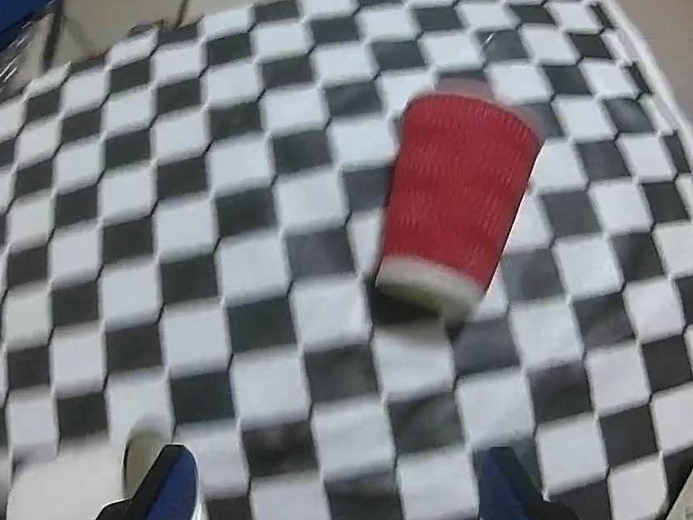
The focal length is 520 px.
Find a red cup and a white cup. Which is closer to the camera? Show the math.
Red cup: at (457, 197), depth ≈ 26.1 cm
White cup: at (66, 499), depth ≈ 21.3 cm
Comparison: 21.3 < 26.1
Answer: white cup
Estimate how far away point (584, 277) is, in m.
0.319
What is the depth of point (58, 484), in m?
0.220
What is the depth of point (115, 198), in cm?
34.9
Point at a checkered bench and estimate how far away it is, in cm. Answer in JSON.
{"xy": [257, 339], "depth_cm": 31.9}
